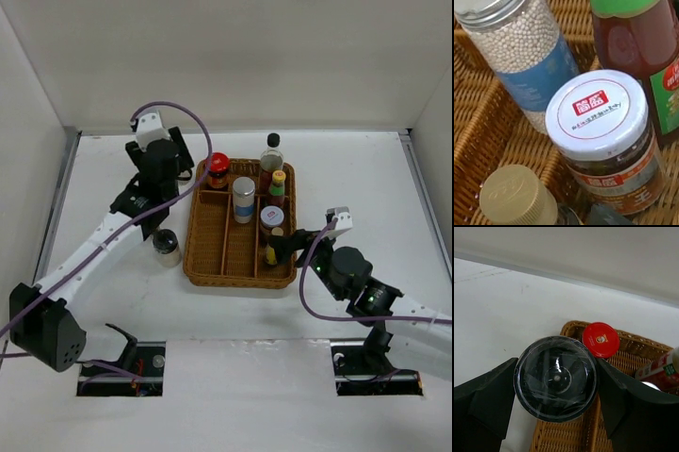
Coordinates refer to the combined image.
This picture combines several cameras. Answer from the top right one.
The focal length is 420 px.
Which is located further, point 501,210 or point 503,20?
point 503,20

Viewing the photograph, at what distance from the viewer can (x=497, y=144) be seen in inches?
14.81

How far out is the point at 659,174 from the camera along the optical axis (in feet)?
0.965

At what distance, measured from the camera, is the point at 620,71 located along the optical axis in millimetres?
278

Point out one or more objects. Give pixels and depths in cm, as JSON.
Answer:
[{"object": "white-lidded jar", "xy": [608, 139], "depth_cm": 24.3}, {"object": "yellow-capped sauce bottle", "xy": [629, 0], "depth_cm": 24.1}, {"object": "silver-capped shaker", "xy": [517, 36], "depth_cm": 28.3}]

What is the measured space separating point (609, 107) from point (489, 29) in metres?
0.093

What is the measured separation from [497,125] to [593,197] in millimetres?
120

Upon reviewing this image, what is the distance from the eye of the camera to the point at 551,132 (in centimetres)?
25.8

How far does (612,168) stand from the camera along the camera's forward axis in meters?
0.257

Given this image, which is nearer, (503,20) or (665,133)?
(503,20)

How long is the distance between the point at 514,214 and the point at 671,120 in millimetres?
180

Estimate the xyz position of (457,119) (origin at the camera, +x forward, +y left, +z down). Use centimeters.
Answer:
(42.8, 11.3, 0.7)

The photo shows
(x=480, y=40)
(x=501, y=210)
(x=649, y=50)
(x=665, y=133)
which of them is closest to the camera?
(x=501, y=210)

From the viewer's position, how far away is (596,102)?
26.1 centimetres

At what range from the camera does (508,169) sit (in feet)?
0.593

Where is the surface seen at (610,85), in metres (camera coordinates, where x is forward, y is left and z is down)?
(0.265, -0.026, -0.016)

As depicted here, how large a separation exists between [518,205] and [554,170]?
13.2 cm

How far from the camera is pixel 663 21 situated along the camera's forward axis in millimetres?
257
